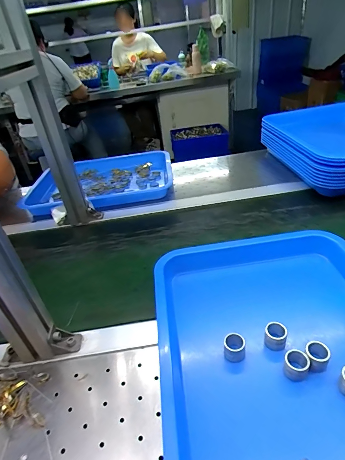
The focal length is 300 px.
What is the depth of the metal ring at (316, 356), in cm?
33.1
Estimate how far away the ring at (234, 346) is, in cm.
35.5
